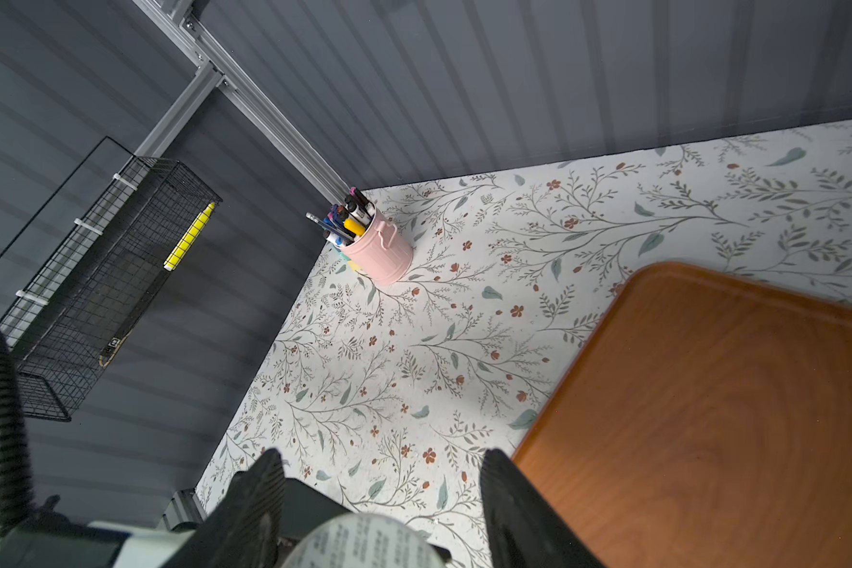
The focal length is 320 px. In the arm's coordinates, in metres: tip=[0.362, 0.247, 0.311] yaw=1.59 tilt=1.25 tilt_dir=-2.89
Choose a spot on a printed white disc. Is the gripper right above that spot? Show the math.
Printed white disc: pixel (363, 548)
Going straight down, the gripper lands at: (582, 548)
Error right in the picture ≈ -0.009 m
Error up in the picture ≈ -0.018 m
Picture right, in the arm's axes = (cos(yaw), sin(yaw)) = (cos(1.59), sin(1.59)) = (-0.019, 1.000)
Picture up, in the arm's axes = (-sin(yaw), cos(yaw)) = (-1.000, -0.019)
Move = error right × picture right + error up × picture up = -0.009 × (-0.019, 1.000) + (-0.018) × (-1.000, -0.019) = (0.018, -0.009) m
Target = tip + move = (0.362, 0.247) + (0.018, -0.009) = (0.380, 0.238) m
Distance to move = √(0.018² + (-0.009)²) = 0.02012 m
Lined up (within 0.02 m)? 0.02012 ≥ 0.02, so no
